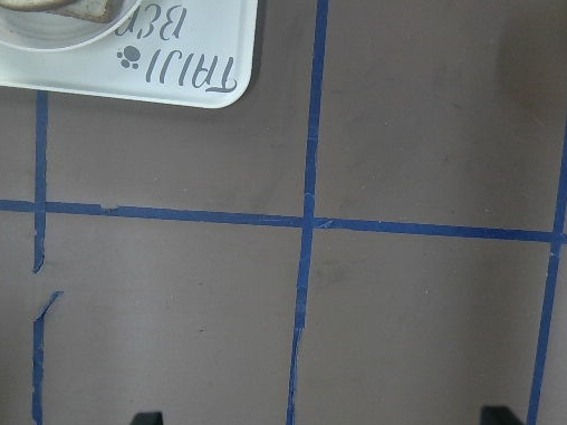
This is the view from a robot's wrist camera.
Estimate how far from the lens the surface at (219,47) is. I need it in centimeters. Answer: 46.3
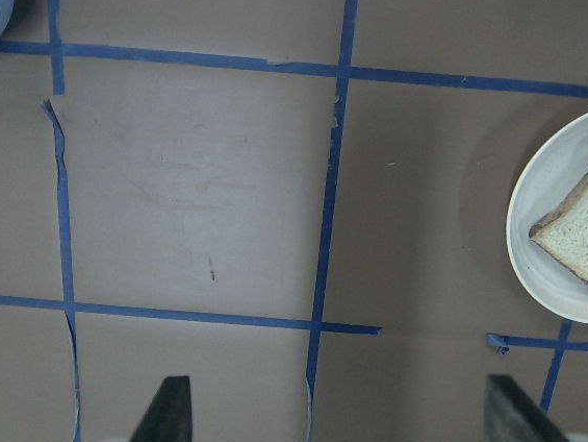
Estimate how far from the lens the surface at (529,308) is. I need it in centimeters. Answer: 46.1
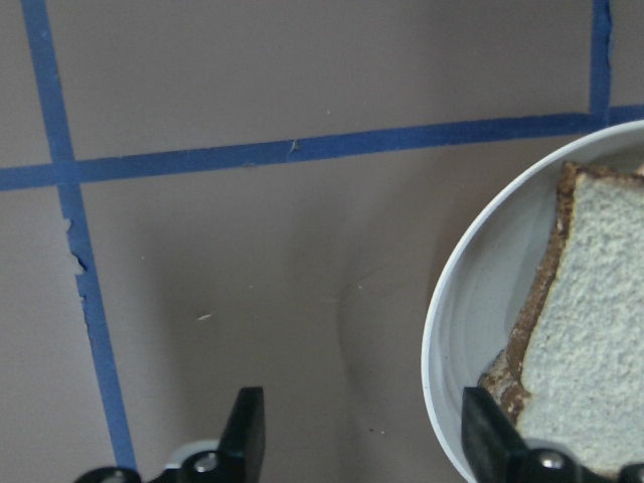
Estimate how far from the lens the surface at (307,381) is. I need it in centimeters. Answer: 23.4
